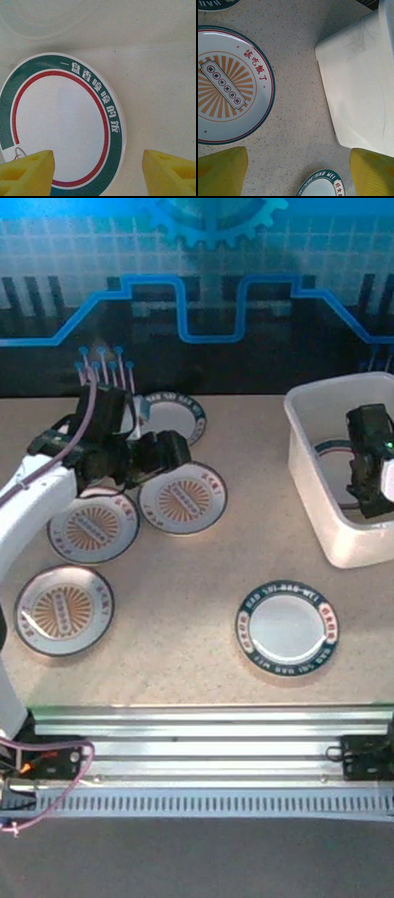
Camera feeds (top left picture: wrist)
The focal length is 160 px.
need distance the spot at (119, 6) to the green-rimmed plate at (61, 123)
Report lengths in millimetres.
153
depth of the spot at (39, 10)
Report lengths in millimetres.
220
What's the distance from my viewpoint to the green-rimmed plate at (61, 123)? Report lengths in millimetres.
201
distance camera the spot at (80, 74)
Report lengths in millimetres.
175
